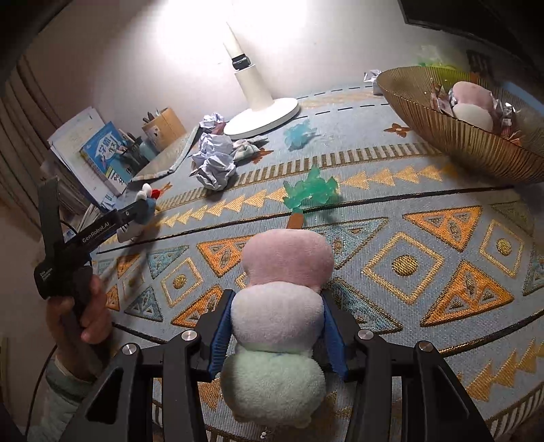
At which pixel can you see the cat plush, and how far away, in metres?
(146, 207), 0.230 metres

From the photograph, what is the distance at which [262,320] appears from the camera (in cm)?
9.1

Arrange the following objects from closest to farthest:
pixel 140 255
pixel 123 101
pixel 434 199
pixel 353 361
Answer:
1. pixel 353 361
2. pixel 434 199
3. pixel 140 255
4. pixel 123 101

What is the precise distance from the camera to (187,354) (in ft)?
0.214

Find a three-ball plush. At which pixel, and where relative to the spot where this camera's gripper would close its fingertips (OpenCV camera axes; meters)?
(282,306), offset (0.002, -0.007, -0.036)

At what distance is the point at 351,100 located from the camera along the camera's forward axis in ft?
1.006

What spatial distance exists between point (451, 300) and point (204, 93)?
0.579 m

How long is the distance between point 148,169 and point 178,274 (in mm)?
354

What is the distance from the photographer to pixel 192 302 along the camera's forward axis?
17.3 cm

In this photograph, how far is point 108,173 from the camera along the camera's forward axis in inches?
17.81

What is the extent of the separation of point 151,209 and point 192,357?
231 millimetres

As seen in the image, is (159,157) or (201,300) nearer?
(201,300)

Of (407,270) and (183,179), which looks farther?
(183,179)

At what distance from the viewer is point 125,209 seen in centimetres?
19.8

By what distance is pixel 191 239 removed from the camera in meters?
0.227

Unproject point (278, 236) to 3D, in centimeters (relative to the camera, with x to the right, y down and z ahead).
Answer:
(0.3, -0.3, 11.6)

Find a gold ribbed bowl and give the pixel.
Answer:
(442, 122)

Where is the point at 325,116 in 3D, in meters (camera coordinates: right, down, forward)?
(0.083, -0.204, 0.292)

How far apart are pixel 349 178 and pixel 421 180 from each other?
0.244 ft

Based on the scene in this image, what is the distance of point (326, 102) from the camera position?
1.081 feet
